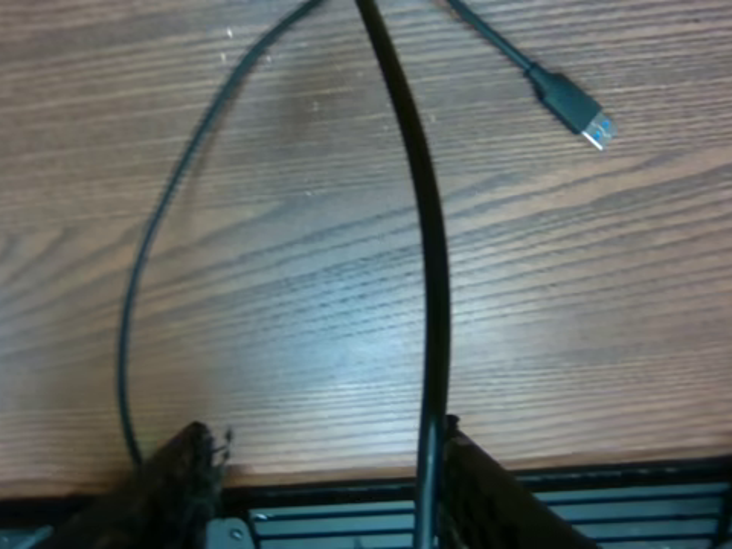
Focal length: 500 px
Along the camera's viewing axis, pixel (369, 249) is 262 mm out.
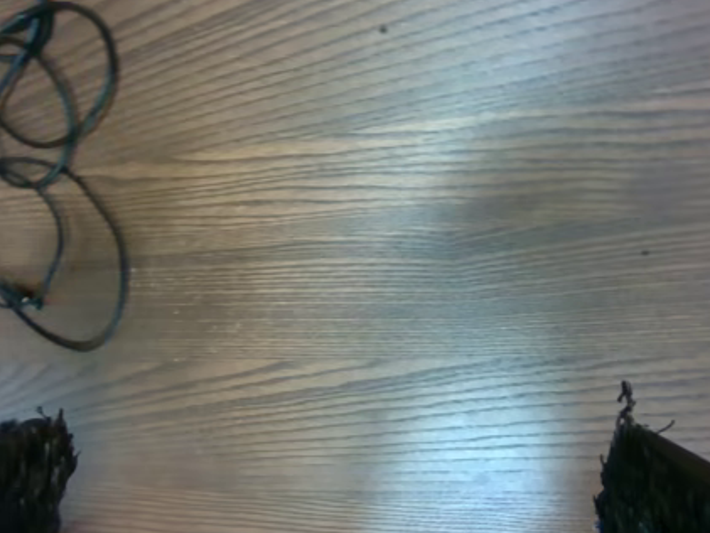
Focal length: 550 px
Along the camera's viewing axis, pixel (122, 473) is 497 mm out.
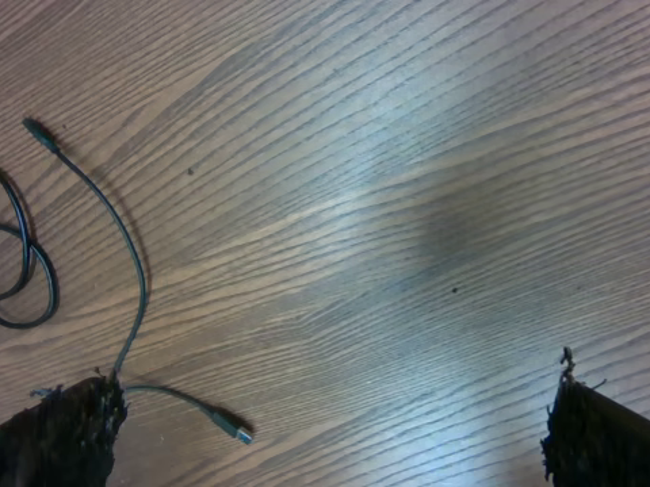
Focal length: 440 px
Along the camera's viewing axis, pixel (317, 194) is 316 mm out.
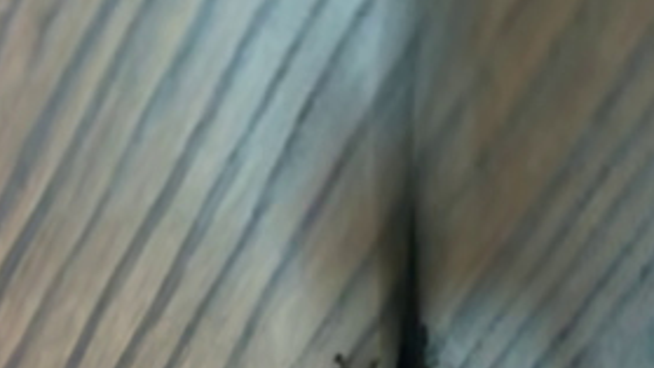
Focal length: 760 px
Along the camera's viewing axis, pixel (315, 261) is 142 mm out.
